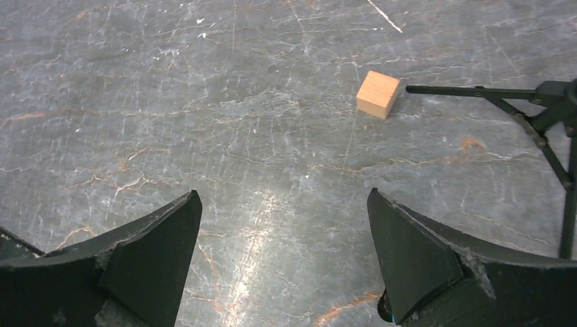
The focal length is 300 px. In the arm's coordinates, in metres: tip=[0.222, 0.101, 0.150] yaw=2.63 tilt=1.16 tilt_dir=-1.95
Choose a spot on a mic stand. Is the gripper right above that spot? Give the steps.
Mic stand: at (545, 116)
Going straight down, the gripper lands at: (327, 218)
Offset right in the image: about 0.173 m
Offset up in the image: about 0.070 m
Image right, in the arm's axes = (cos(yaw), sin(yaw)) = (cos(2.63), sin(2.63)) = (-0.872, 0.490)
Image up, in the arm's axes = (-sin(yaw), cos(yaw)) = (-0.490, -0.872)
Move = offset right * image right + offset up * image up = 0.173 * (-0.872, 0.490) + 0.070 * (-0.490, -0.872) = (-0.185, 0.024) m
Goal = tip + move = (0.222, 0.101) + (-0.185, 0.024) = (0.037, 0.125) m
Length of the move = sqrt((-0.185)^2 + 0.024^2) = 0.187 m
Lined up (within 0.02 m)? 0.187 >= 0.02, so no
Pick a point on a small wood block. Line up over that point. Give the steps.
Small wood block: at (378, 94)
Going straight down, the gripper lands at: (327, 218)
Offset right in the image: about 0.055 m
Offset up in the image: about 0.108 m
Image right, in the arm's axes = (cos(yaw), sin(yaw)) = (cos(2.63), sin(2.63)) = (-0.872, 0.490)
Image up, in the arm's axes = (-sin(yaw), cos(yaw)) = (-0.490, -0.872)
Move = offset right * image right + offset up * image up = 0.055 * (-0.872, 0.490) + 0.108 * (-0.490, -0.872) = (-0.101, -0.067) m
Goal = tip + move = (0.222, 0.101) + (-0.101, -0.067) = (0.121, 0.034) m
Length of the move = sqrt((-0.101)^2 + (-0.067)^2) = 0.121 m
Lined up already (within 0.02 m)? 0.121 >= 0.02, so no
